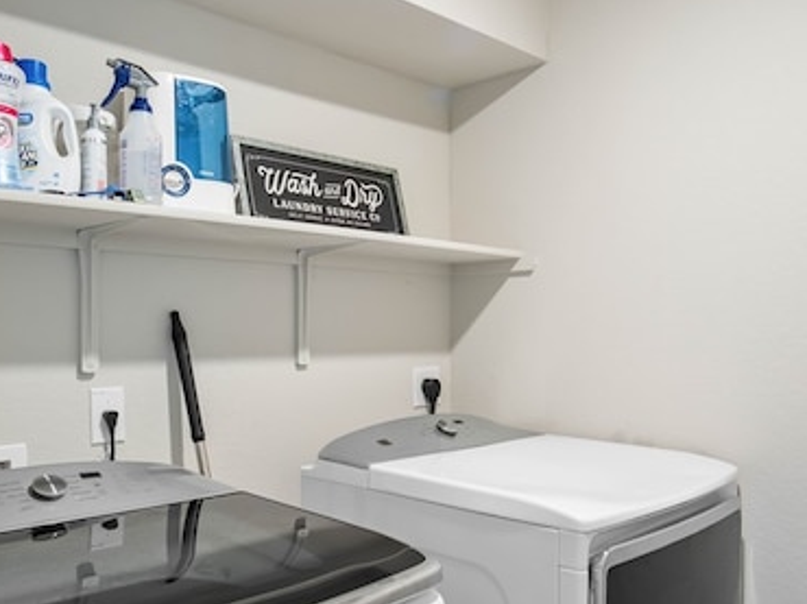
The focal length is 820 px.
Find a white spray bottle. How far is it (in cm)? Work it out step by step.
Pixel: (138, 136)
Endpoints: (129, 62), (145, 201)
Size in the image = sqrt((145 - 129)**2 + (201 - 62)**2) = 140 px
Physical size ~ 27.0 cm
Distance = focal length * physical size / size in the image = 820 * 27.0 / 140 = 158.1 cm
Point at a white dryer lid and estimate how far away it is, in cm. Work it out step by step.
Pixel: (557, 480)
Endpoints: (369, 480), (736, 480)
Size in the image = 736 - 369 = 367 px
Physical size ~ 70.9 cm
Distance = focal length * physical size / size in the image = 820 * 70.9 / 367 = 158.4 cm
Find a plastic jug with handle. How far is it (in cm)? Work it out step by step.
Pixel: (46, 134)
Endpoints: (31, 59), (57, 192)
Size in the image = sqrt((57 - 31)**2 + (192 - 59)**2) = 136 px
Physical size ~ 24.5 cm
Distance = focal length * physical size / size in the image = 820 * 24.5 / 136 = 147.7 cm
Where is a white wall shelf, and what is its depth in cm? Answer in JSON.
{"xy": [153, 234], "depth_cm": 173.0}
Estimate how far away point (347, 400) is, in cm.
215.0
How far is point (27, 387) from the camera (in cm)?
161.1
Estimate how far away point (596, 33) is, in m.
2.136
